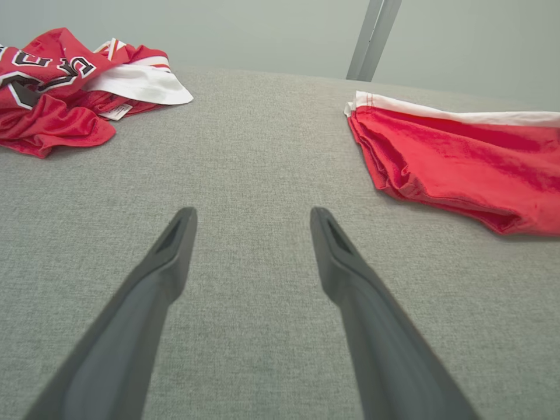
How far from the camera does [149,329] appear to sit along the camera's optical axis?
67 mm

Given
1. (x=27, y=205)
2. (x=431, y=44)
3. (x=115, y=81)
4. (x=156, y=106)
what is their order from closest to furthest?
(x=27, y=205)
(x=115, y=81)
(x=156, y=106)
(x=431, y=44)

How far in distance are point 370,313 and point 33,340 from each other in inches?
6.68

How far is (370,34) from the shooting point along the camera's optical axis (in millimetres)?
713

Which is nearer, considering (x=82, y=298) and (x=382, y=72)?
(x=82, y=298)

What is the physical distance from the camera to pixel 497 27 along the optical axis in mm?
740

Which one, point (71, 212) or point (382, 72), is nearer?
point (71, 212)

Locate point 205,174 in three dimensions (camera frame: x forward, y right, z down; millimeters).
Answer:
(229, -61, -29)

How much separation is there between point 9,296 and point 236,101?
0.275 meters

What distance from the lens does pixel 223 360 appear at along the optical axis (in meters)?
0.151

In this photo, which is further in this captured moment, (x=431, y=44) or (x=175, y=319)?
(x=431, y=44)

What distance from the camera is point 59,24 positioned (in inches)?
22.69

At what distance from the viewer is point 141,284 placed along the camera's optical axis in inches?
2.71

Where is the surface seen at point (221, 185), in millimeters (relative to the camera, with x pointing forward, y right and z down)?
(224, -46, -20)

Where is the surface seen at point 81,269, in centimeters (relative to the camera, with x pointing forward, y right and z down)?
(16.0, -12.1, 3.7)

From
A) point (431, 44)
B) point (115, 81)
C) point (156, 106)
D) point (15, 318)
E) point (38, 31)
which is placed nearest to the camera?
point (15, 318)

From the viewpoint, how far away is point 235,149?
0.257 metres

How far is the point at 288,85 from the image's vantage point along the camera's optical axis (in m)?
0.397

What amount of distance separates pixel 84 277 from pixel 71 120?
6.04 inches

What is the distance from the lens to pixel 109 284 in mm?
159

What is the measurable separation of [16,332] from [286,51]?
29.68 inches

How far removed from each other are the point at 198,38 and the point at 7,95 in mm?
571

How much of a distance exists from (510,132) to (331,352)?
28.6 cm
